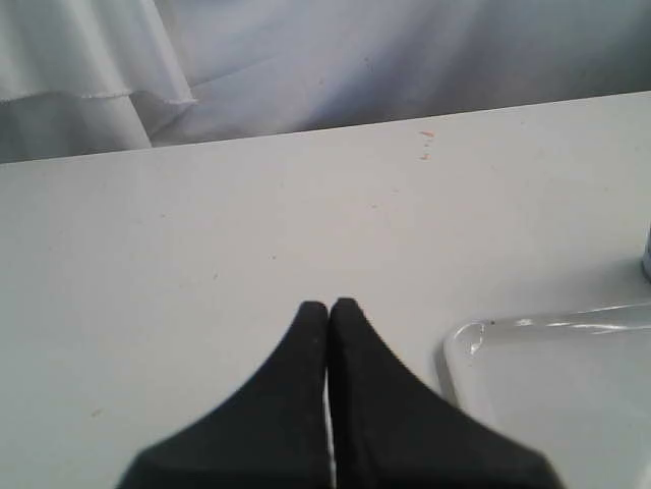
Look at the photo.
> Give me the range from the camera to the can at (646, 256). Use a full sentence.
From the lens, the can at (646, 256) is about 372mm away.
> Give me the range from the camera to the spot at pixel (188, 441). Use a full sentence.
From the lens, the spot at pixel (188, 441) is about 65mm away.
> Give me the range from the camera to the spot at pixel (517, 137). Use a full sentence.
From the lens, the spot at pixel (517, 137) is about 590mm away.
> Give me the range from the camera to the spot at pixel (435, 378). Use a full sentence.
From the lens, the spot at pixel (435, 378) is about 322mm away.
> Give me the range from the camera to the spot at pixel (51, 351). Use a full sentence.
From the lens, the spot at pixel (51, 351) is about 396mm away.
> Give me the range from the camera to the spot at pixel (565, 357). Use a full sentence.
From the lens, the spot at pixel (565, 357) is about 322mm away.
